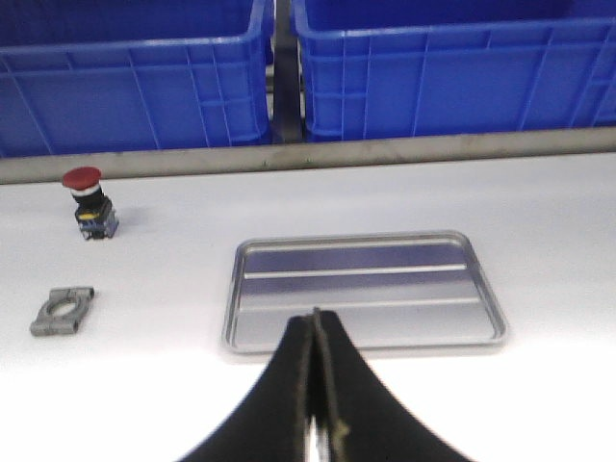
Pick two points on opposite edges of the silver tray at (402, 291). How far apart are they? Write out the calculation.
True size ~ 23.6 cm
Edge pixels: (229, 299), (489, 287)
Apparent size = sqrt((489 - 229)**2 + (299 - 287)**2) = 260 px
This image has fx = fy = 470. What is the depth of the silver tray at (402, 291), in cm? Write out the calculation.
Distance from the camera = focal length * true size / apparent size = 470 * 23.6 / 260 = 42.7 cm
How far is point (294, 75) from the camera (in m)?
0.763
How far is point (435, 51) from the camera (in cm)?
53.6
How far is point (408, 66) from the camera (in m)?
0.552
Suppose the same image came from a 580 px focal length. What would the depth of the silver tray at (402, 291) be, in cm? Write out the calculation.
Distance from the camera = focal length * true size / apparent size = 580 * 23.6 / 260 = 52.6 cm
